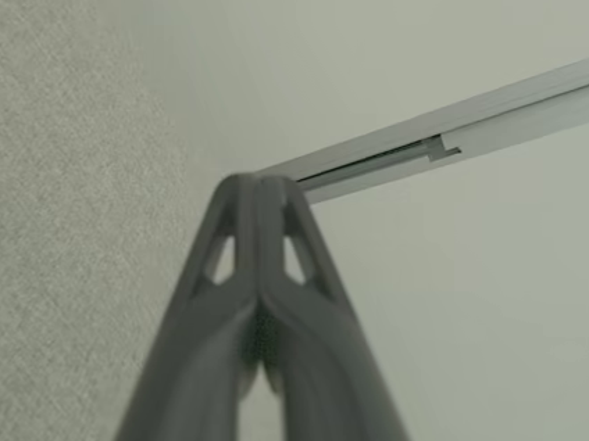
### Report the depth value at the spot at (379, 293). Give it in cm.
81.4 cm

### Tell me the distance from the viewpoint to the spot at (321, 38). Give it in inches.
27.2 in

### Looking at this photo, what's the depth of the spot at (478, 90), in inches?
27.8 in

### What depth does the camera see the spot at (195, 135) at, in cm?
41.8 cm

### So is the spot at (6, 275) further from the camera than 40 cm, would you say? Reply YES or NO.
NO

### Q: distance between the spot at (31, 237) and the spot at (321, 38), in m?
0.504 m

